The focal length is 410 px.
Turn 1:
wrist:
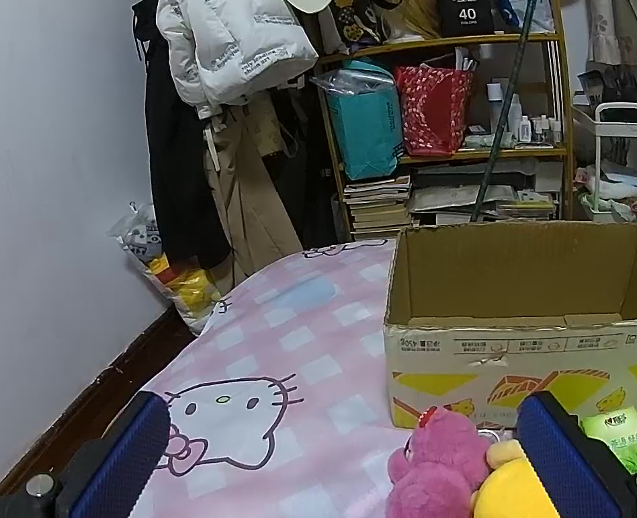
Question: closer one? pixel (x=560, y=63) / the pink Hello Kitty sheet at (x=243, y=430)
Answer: The pink Hello Kitty sheet at (x=243, y=430).

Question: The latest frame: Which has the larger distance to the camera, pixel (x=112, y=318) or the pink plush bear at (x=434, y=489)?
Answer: Pixel (x=112, y=318).

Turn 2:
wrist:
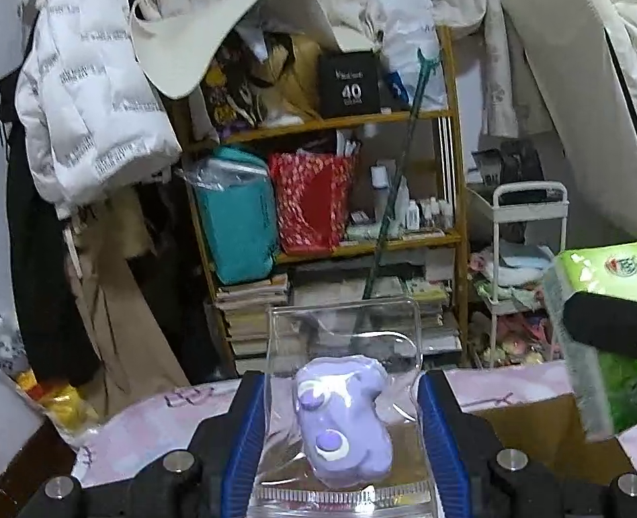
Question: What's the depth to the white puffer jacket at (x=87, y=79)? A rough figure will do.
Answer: 66 cm.

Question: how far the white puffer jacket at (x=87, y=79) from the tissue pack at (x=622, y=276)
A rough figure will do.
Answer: 85 cm.

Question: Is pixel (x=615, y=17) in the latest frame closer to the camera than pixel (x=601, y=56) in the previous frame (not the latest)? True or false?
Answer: True.

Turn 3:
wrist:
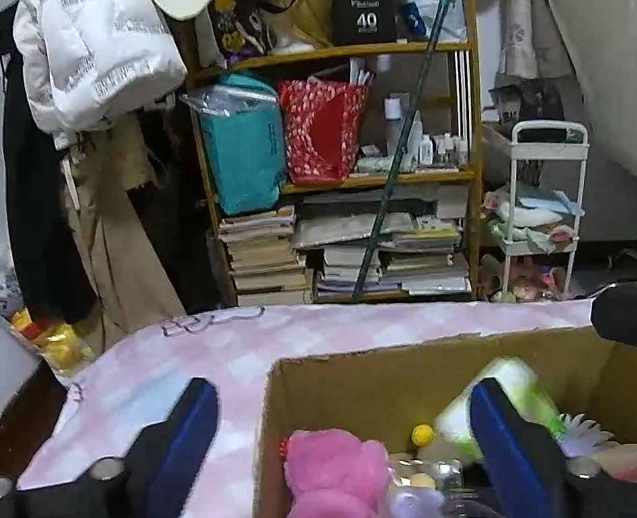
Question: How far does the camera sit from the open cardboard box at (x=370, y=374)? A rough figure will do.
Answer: 24 cm.

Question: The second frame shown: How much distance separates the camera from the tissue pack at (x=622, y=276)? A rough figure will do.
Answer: 13 cm.

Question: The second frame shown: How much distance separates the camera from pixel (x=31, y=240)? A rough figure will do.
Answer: 82 cm.

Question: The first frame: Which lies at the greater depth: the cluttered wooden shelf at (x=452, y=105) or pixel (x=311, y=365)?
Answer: The cluttered wooden shelf at (x=452, y=105).

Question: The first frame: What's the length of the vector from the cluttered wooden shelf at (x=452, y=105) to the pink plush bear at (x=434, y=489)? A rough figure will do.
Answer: 102 cm.

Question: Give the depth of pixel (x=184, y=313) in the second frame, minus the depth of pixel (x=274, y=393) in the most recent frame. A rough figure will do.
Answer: 94 cm.

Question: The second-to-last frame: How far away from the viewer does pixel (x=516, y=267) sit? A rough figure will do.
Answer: 93 cm.

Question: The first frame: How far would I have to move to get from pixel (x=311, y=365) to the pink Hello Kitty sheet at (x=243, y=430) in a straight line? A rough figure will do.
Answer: 10 cm.

